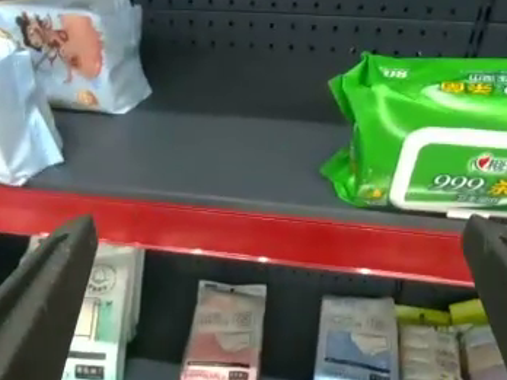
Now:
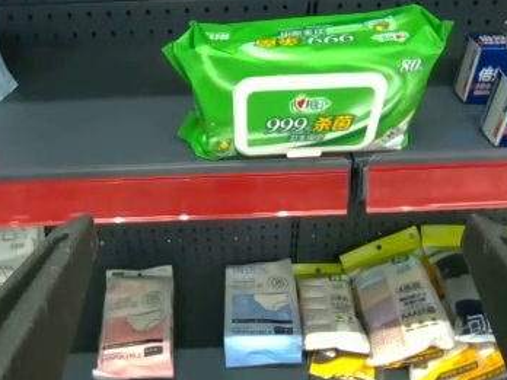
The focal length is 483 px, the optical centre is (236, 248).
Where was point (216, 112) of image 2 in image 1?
[377, 159]
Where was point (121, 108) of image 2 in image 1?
[256, 130]
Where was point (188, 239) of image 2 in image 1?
hidden
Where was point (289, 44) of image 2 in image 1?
[481, 92]
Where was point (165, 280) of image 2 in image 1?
[257, 300]
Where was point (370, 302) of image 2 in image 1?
[480, 365]
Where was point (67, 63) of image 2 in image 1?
[202, 73]
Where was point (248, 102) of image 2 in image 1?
[419, 154]
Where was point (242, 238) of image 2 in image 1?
hidden
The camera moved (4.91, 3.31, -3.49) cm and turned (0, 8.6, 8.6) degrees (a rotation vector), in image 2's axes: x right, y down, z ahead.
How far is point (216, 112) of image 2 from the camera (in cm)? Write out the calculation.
Same point in image 1: (377, 159)
Lens distortion: small
Without the rotation = (377, 159) rotated by (0, -8.6, -8.6) degrees = (287, 147)
Shift in x = 287 - 216 = 71 px
Pixels from centre = 287 - 236 = 51 px
Depth = (focal length * move right - pixels from centre * move ahead) / shift = (483 * 4.91 - 51 * (-3.49)) / 71 = (2371.53 - (-177.99)) / 71 = 2549.52 / 71 = 35.9 cm
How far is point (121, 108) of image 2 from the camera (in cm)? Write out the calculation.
Same point in image 1: (256, 130)
Lens distortion: small
Without the rotation = (256, 130) rotated by (0, -8.6, -8.6) degrees = (165, 133)
Shift in x = 165 - 121 = 44 px
Pixels from centre = 165 - 236 = -71 px
Depth = (focal length * move right - pixels from centre * move ahead) / shift = (483 * 4.91 - (-71) * (-3.49)) / 44 = (2371.53 - 247.79) / 44 = 2123.74 / 44 = 48.3 cm
